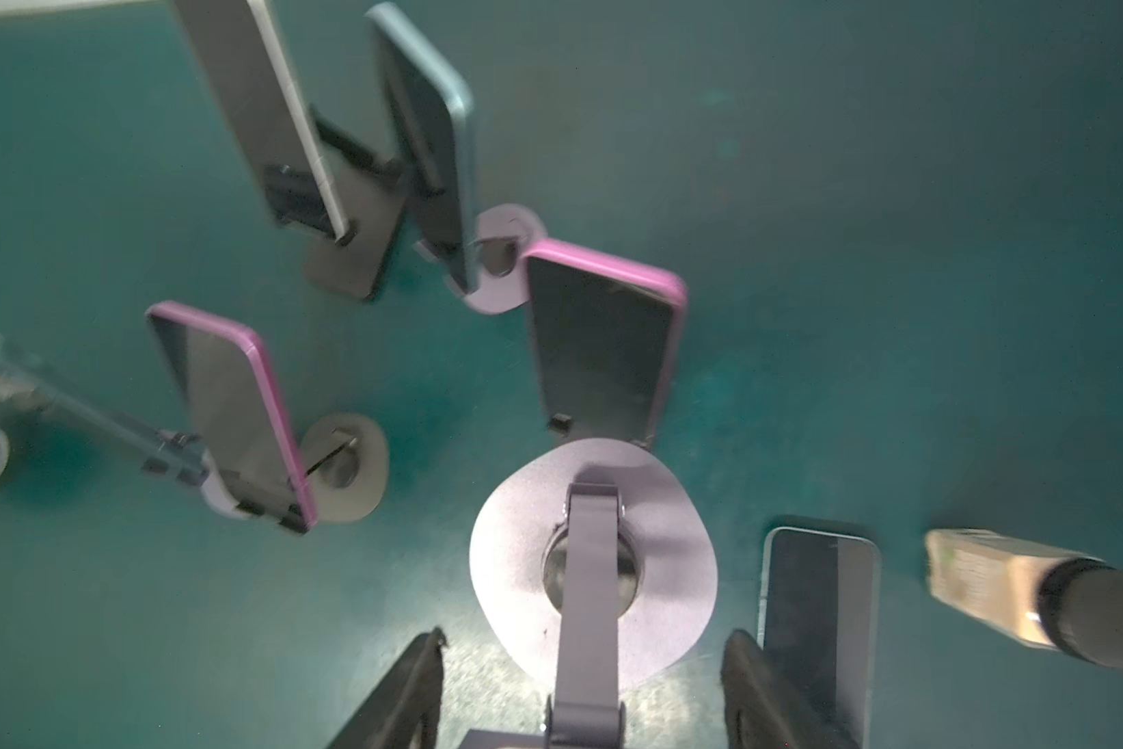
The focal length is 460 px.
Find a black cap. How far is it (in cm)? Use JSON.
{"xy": [1099, 611], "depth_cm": 20.5}
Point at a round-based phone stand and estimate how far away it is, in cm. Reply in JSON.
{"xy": [511, 229], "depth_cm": 37.9}
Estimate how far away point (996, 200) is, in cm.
33.1
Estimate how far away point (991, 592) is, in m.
0.251
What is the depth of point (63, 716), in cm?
39.7
